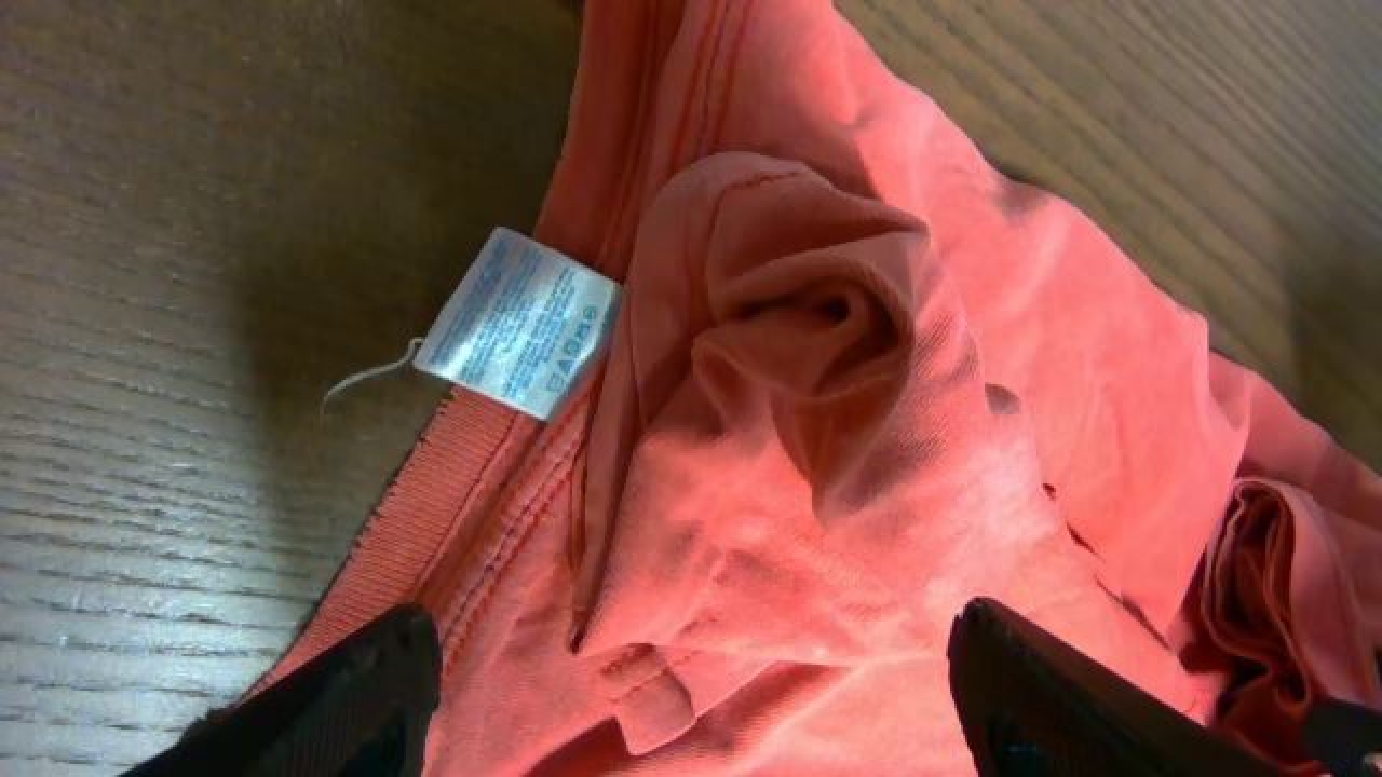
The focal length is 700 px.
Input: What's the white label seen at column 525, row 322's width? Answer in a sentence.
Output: From the image, the width of the white label seen at column 525, row 322 is estimated at 0.029 m.
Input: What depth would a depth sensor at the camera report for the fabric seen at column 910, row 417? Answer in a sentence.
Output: In this image, the depth of the fabric seen at column 910, row 417 is roughly 0.131 m.
